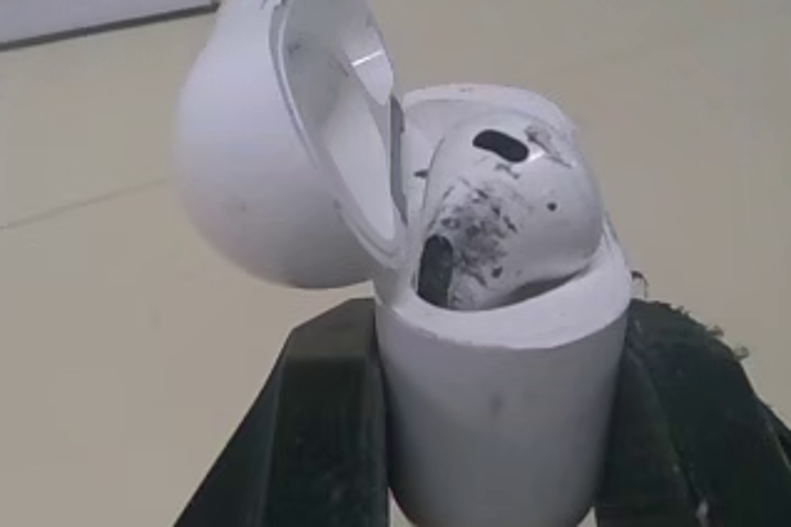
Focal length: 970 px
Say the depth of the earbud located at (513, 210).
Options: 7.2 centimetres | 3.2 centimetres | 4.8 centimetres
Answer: 7.2 centimetres
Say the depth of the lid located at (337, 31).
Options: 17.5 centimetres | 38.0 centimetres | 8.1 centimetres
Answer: 8.1 centimetres
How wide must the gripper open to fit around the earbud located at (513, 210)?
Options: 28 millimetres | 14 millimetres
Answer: 14 millimetres
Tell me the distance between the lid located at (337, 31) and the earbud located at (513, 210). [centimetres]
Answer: 2.3 centimetres
